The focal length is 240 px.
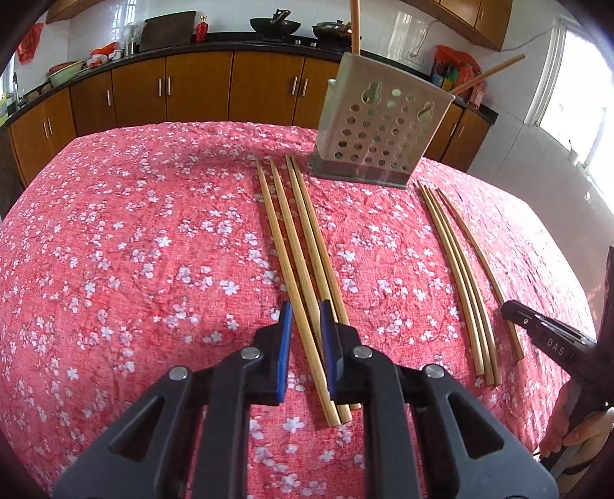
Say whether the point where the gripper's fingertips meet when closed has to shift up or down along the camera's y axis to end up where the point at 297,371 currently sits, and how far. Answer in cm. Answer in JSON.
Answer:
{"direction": "down", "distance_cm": 3.4}

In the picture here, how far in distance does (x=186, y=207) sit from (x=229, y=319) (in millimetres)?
114

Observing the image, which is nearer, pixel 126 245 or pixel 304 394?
pixel 304 394

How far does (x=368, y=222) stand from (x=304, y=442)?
191 mm

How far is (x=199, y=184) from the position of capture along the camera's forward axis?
212 millimetres

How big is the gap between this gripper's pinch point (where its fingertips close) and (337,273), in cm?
5.4

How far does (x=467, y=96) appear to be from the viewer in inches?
49.03

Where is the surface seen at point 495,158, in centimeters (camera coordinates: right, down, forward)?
(151.5, -73.3, 131.7)

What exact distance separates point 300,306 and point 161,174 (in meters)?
0.208

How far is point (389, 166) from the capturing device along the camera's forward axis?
0.850 ft

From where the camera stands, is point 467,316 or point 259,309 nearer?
point 259,309

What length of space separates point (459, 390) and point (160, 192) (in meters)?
0.260

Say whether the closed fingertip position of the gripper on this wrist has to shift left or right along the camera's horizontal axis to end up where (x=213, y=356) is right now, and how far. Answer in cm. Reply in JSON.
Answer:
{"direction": "left", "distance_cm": 5.3}

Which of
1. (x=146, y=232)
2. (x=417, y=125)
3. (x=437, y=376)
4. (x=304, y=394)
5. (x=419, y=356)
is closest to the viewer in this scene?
(x=437, y=376)

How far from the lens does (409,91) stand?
179mm

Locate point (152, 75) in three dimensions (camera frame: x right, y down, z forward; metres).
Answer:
(-0.839, -0.955, 0.808)

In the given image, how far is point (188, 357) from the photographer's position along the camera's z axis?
0.113 metres

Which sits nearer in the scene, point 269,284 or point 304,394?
point 304,394

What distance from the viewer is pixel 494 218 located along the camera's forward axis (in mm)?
322

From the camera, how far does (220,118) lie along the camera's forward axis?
113.8 centimetres

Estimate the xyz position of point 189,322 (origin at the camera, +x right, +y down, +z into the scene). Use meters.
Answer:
(-0.071, 0.044, 0.127)

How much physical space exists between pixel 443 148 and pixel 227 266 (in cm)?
188.3

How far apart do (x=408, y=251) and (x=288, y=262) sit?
0.381 feet

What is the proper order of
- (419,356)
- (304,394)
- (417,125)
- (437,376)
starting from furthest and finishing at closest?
(417,125), (419,356), (304,394), (437,376)

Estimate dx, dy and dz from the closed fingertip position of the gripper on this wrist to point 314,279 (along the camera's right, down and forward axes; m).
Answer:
(0.006, -0.014, 0.037)

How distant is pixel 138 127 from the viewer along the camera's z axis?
0.286 metres

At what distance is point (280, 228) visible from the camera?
193 mm
